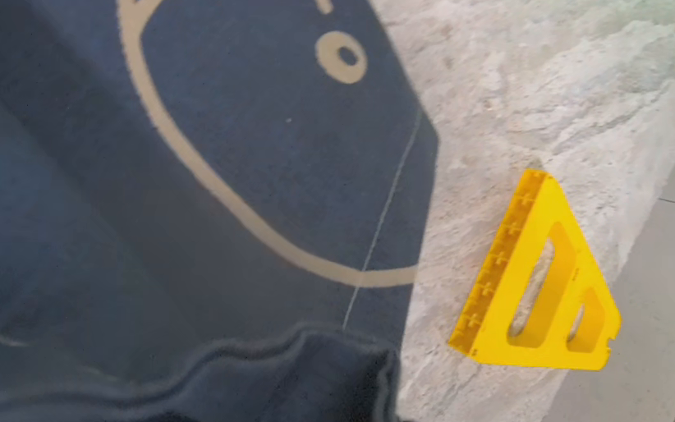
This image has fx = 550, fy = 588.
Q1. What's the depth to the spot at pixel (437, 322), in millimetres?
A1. 274 mm.

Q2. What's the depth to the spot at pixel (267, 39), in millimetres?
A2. 193 mm.

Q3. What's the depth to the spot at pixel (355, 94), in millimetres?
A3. 218 mm.

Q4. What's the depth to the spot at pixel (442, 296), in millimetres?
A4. 272 mm.

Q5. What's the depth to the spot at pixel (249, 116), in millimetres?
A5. 195 mm.

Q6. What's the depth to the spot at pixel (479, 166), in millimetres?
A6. 268 mm.

